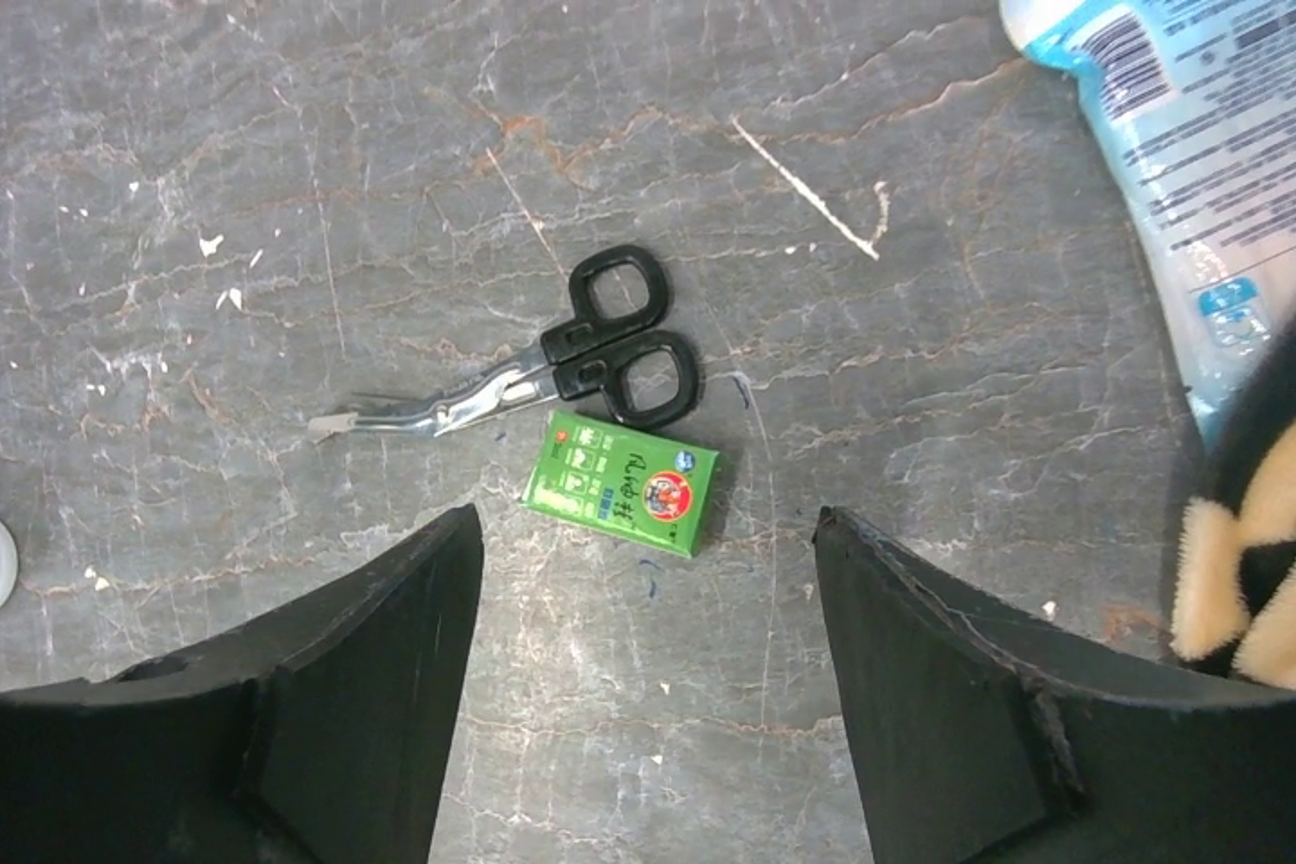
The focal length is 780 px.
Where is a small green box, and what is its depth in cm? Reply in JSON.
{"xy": [621, 483], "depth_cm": 24.6}
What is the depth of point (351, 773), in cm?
8.6
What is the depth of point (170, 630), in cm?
30.4
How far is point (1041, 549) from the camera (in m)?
0.24
